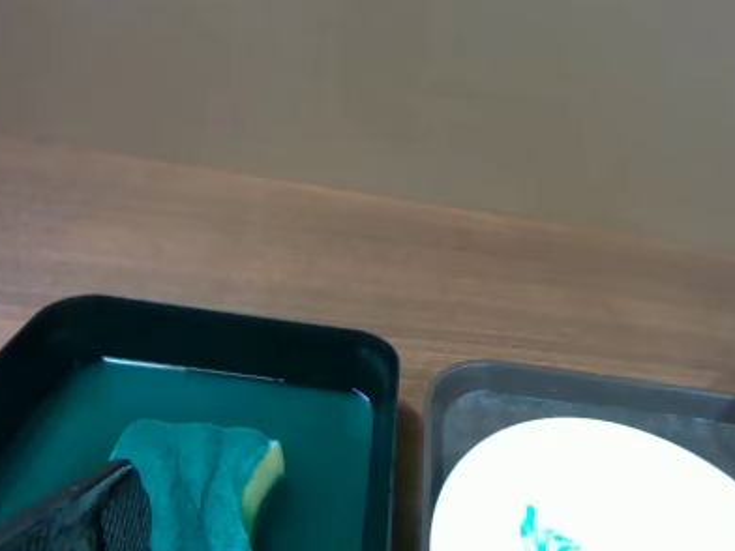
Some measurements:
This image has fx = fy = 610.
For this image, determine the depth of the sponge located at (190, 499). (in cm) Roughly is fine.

25 centimetres

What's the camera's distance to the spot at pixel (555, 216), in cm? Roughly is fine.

61 centimetres

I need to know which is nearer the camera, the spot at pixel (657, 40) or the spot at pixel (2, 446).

the spot at pixel (2, 446)

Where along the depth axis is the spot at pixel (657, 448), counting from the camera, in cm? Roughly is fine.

31 centimetres

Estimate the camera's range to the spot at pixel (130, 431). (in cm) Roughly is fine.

28 centimetres

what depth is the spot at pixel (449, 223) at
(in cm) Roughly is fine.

57 centimetres

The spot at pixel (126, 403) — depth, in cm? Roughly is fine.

33 centimetres

